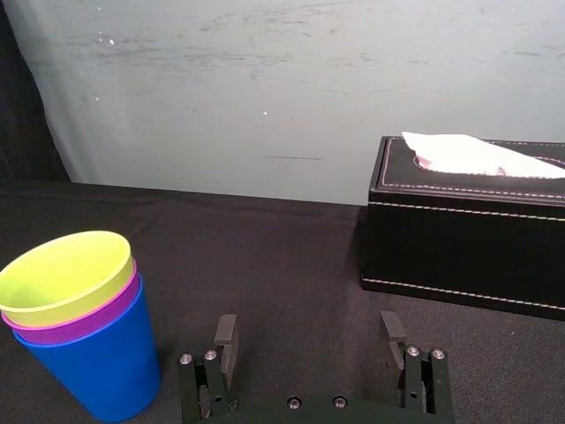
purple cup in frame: yes
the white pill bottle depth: no white pill bottle in view
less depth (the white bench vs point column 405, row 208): not in the image
